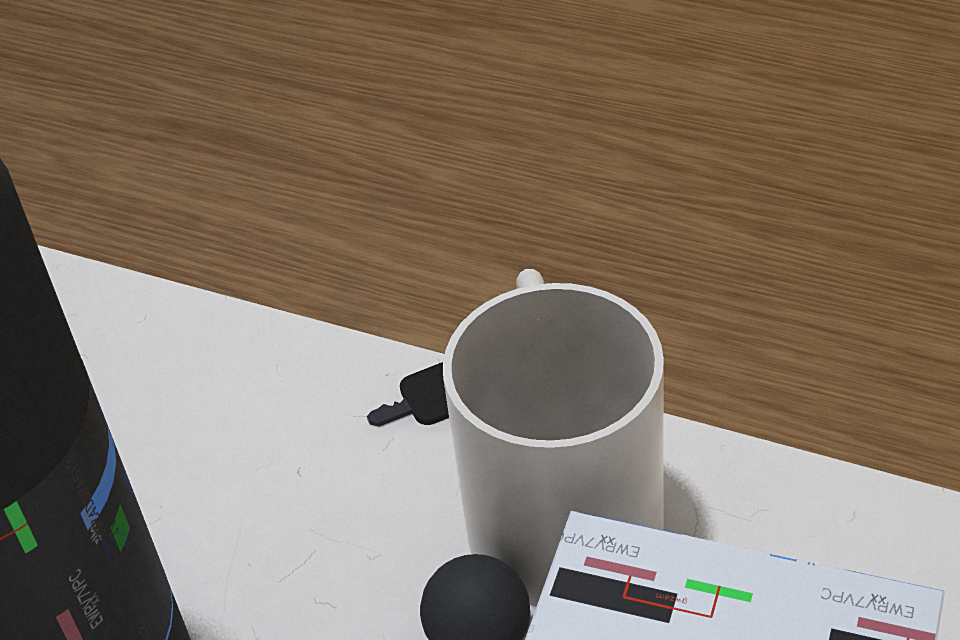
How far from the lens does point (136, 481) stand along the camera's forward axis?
660mm

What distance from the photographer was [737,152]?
206.7 centimetres

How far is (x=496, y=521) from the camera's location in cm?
57.4

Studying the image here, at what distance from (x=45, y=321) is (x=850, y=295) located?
5.033 feet

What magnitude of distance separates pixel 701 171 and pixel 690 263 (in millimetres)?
168

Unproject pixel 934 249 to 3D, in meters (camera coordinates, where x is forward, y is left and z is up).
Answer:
(1.918, -0.542, 0.084)

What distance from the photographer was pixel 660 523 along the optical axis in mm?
605

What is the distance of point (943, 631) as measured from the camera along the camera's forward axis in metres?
0.58

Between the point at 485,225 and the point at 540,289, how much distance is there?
1434mm

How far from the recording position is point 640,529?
0.53 m

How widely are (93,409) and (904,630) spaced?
25.6 centimetres

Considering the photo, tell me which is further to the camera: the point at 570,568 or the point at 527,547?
the point at 527,547

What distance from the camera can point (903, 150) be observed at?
204.4 cm

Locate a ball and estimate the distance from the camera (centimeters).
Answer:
(475,601), 56.1 centimeters

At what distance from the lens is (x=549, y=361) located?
1.999 ft

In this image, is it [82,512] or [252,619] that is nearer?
[82,512]

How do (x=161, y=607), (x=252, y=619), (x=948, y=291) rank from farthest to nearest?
(x=948, y=291), (x=252, y=619), (x=161, y=607)

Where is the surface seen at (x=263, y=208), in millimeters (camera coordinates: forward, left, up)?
(2068, 279, 143)
